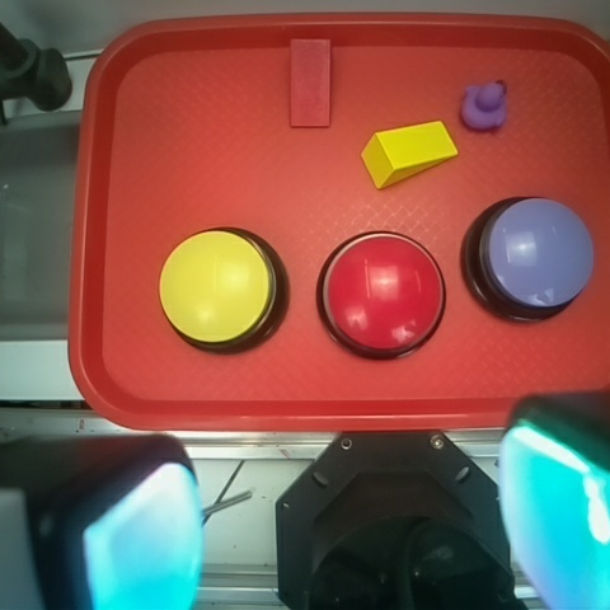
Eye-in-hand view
Ignore everything else; how wide is the red button at [381, 294]? Answer: The width across the red button at [381, 294] works out to 8.0 centimetres.
For a two-finger grasp, how wide is the yellow button at [220, 289]? Answer: The estimated width of the yellow button at [220, 289] is 7.1 centimetres.
Check whether the width of the small yellow block at [411, 151] is under 7 centimetres. Write 1 for yes and 0 for no. Answer: 1
open gripper how much for the red wedge at [311, 81]? Answer: A grasp on the red wedge at [311, 81] requires a jaw opening of about 2.9 centimetres.
